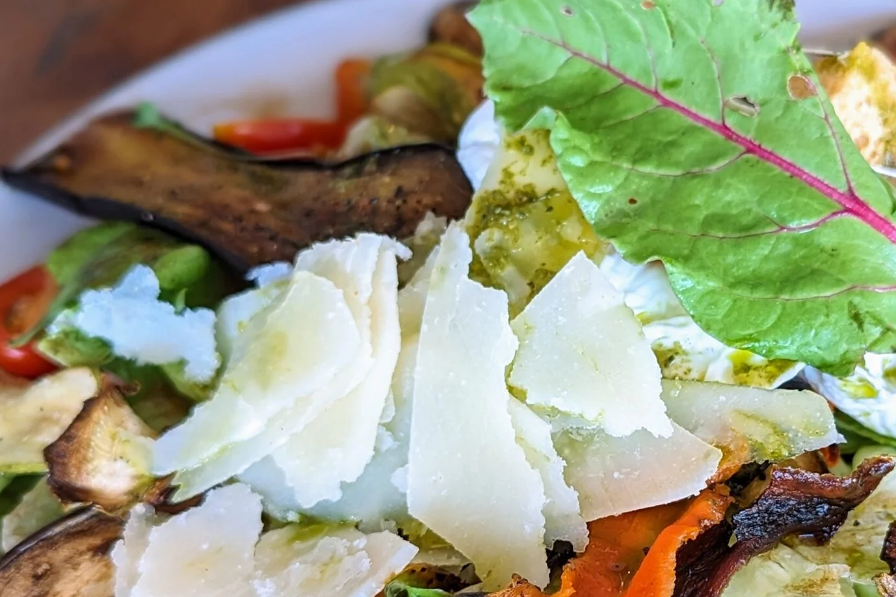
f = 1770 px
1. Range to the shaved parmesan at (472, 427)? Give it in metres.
about 0.294 metres
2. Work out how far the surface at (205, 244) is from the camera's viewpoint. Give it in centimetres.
about 34.0 centimetres
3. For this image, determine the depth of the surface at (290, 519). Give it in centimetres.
about 30.7 centimetres
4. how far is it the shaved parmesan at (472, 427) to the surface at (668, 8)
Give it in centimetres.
about 8.2 centimetres
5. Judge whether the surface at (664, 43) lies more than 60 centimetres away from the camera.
nope
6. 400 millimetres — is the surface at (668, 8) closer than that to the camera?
yep
